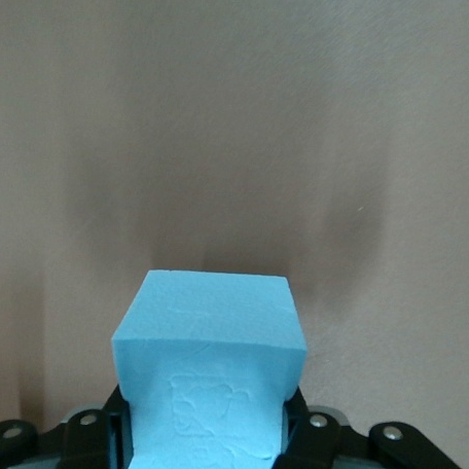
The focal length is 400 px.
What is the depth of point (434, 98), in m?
0.160
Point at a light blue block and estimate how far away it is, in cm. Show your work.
Pixel: (208, 345)
Edge pixels: (119, 381), (297, 381)
Size in the image = 297 − 119 = 178 px
True size ≈ 5.6 cm
Depth = focal length × true size ÷ size in the image = 400 × 5.6 ÷ 178 = 12.6 cm
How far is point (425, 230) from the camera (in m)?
0.171
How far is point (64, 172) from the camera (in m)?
0.188
